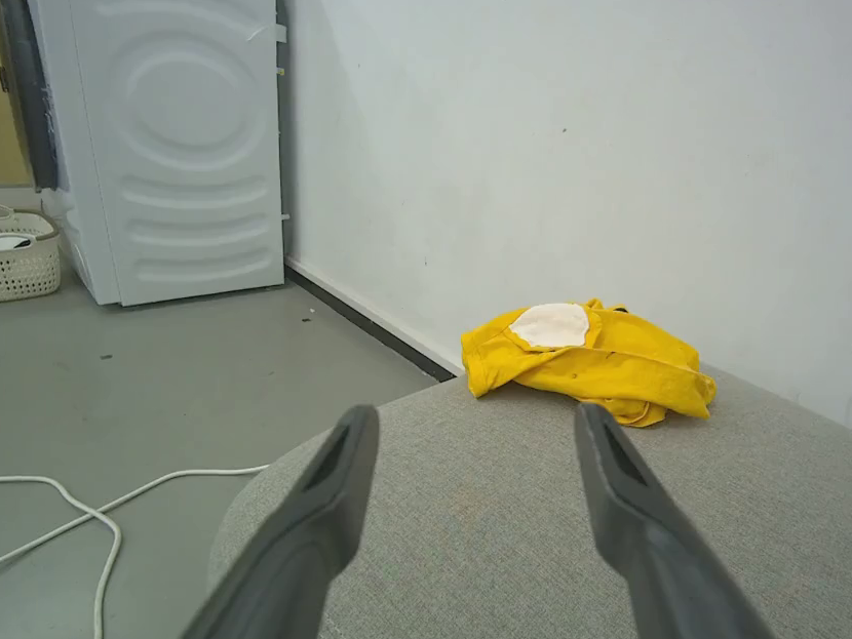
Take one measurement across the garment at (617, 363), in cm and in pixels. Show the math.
Actual span ≈ 22.5 cm
Opposite edges: (464, 335), (714, 381)
Span in the image = √((714 − 464)² + (381 − 335)²) = 254 px
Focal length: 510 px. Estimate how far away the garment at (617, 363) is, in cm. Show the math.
Distance from the camera = focal length × actual span / span in the image = 510 × 22.5 / 254 = 45.2 cm
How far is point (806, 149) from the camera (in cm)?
57.2
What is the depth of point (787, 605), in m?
0.271
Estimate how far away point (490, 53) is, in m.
0.849
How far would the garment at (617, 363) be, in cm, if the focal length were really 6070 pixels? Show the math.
Distance from the camera = focal length × actual span / span in the image = 6070 × 22.5 / 254 = 537.7 cm
